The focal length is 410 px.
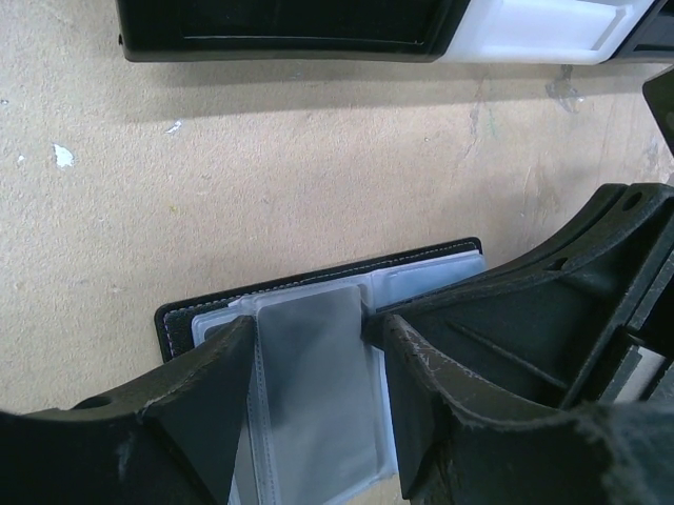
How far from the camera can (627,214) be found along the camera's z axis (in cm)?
13.8

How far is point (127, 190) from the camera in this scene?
0.461 feet

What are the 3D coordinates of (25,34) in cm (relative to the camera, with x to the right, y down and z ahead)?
(-9.8, -6.9, 12.6)

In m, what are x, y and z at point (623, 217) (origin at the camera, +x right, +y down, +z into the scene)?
(0.097, -0.013, 0.139)

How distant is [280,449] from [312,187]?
0.11 m

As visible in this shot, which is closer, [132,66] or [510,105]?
[132,66]

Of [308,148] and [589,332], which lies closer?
[589,332]

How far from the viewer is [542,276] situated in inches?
5.78

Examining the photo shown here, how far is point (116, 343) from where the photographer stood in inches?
5.52

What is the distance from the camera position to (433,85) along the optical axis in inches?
8.02

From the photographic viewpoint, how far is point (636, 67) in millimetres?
292

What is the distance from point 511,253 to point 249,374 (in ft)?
0.55

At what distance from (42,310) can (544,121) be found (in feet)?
0.88

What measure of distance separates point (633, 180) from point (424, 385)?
0.984 feet

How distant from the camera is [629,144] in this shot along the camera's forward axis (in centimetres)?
29.2

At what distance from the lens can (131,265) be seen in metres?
0.14

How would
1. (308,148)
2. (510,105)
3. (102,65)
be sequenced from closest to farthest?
(102,65)
(308,148)
(510,105)
